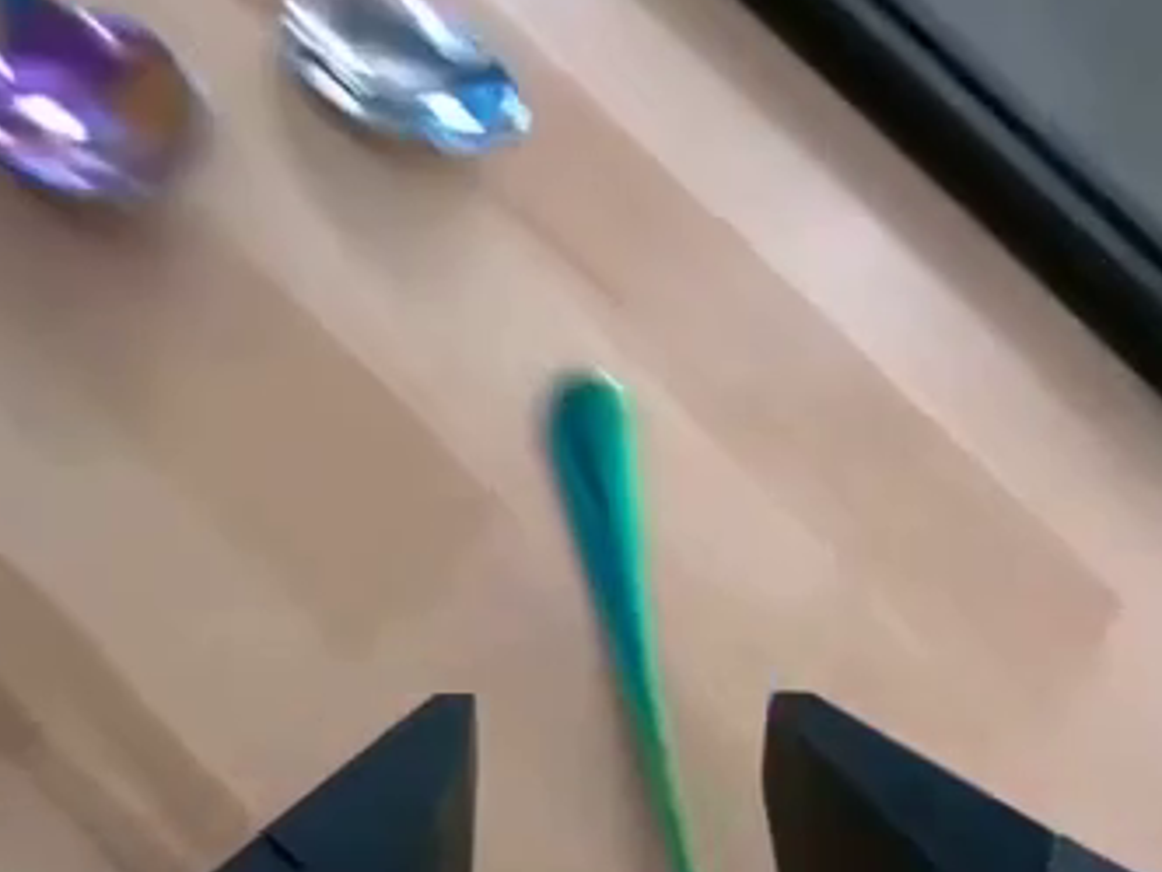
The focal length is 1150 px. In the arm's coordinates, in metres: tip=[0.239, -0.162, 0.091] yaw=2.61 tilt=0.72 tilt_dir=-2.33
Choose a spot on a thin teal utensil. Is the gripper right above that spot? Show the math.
Thin teal utensil: at (628, 621)
Spot straight below the gripper: (491, 855)
Error right in the picture ≈ 0.027 m
Error up in the picture ≈ 0.045 m
Picture right, in the arm's axes = (cos(yaw), sin(yaw)) = (cos(2.61), sin(2.61)) = (-0.862, 0.507)
Picture up, in the arm's axes = (-sin(yaw), cos(yaw)) = (-0.507, -0.862)
Move = error right × picture right + error up × picture up = 0.027 × (-0.862, 0.507) + 0.045 × (-0.507, -0.862) = (-0.046, -0.025) m
Goal = tip + move = (0.239, -0.162) + (-0.046, -0.025) = (0.193, -0.187) m
Length of the move = √((-0.046)² + (-0.025)²) = 0.052 m
Lined up (within 0.02 m)? 0.052 ≥ 0.02, so no
